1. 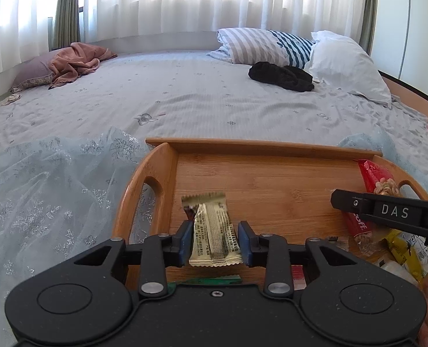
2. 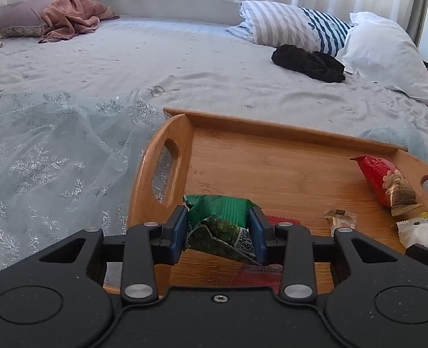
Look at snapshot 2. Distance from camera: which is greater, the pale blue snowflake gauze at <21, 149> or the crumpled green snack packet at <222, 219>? the pale blue snowflake gauze
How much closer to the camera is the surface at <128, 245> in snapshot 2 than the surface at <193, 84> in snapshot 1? 48.5 cm
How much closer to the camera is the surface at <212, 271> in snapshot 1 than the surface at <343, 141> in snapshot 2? 19.5 cm
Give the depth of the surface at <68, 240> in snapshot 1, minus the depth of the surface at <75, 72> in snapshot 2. -32.2 cm
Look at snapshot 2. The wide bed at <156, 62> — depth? 58.8 cm
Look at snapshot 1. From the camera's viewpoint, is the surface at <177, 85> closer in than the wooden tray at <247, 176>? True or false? false
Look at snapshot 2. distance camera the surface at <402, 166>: 32.4 cm
